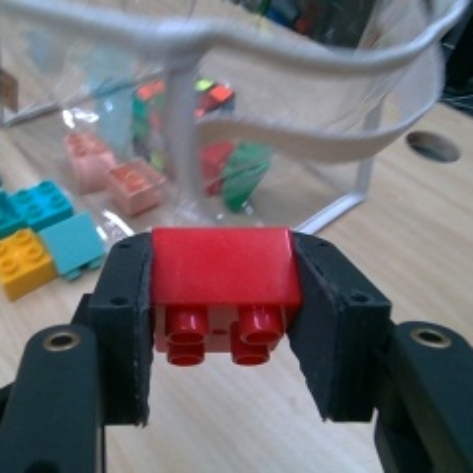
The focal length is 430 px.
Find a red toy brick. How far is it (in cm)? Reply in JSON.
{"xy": [225, 278], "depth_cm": 8.6}
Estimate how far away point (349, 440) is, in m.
0.22
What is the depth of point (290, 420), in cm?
22.0
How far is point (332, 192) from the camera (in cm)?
34.3
